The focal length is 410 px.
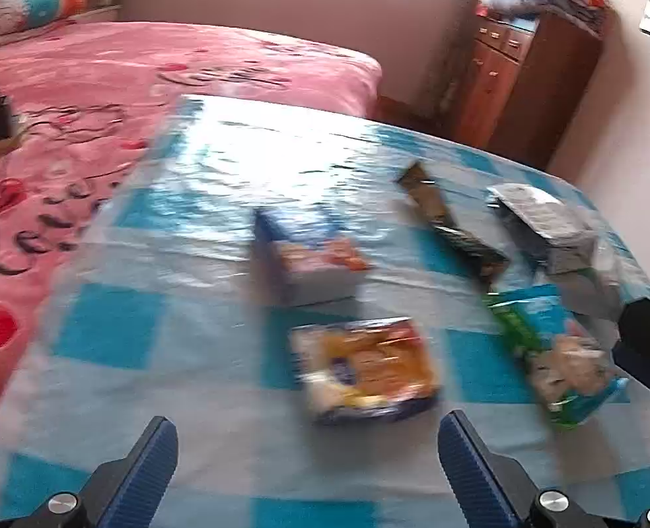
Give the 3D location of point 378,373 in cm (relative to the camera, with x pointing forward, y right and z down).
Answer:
(19.9, 2.7, 5.5)

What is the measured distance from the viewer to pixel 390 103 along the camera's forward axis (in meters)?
2.488

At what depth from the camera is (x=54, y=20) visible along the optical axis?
137.0 cm

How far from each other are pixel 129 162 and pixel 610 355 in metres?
0.601

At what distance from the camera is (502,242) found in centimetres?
35.8

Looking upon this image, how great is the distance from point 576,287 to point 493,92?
1.569 m

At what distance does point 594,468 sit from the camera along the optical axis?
189 mm

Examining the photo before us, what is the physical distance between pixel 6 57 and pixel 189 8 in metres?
1.610

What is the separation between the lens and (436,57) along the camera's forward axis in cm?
228.0

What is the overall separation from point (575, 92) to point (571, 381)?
1.599 meters

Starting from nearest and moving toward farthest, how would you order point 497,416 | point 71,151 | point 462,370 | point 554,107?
point 497,416 < point 462,370 < point 71,151 < point 554,107

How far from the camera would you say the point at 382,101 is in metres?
2.485

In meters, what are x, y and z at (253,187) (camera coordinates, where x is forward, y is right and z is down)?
(0.329, -0.058, -0.064)

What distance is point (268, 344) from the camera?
21.1cm

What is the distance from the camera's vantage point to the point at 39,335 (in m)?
0.179

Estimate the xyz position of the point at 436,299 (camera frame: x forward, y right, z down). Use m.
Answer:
(0.271, 0.077, 0.024)

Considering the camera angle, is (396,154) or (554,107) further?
(554,107)

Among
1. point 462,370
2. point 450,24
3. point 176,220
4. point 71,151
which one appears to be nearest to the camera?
point 462,370

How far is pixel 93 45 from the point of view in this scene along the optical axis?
3.453ft

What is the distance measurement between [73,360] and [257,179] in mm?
217

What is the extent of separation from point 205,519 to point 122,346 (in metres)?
0.099

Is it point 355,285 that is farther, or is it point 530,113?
point 530,113

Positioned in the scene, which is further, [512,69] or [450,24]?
[450,24]
